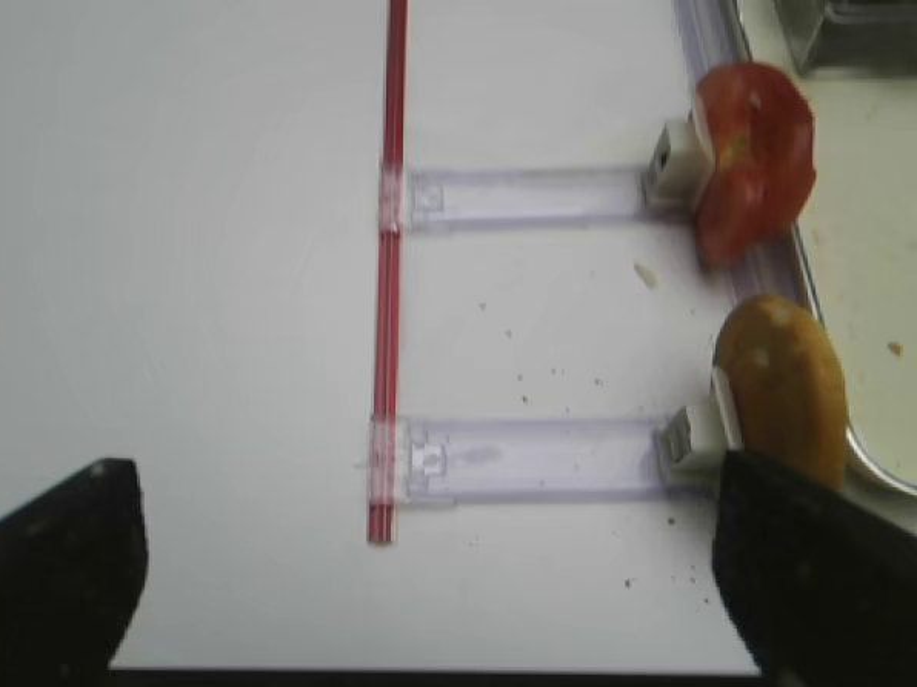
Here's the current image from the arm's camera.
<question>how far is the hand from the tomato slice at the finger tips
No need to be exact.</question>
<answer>281 millimetres.</answer>
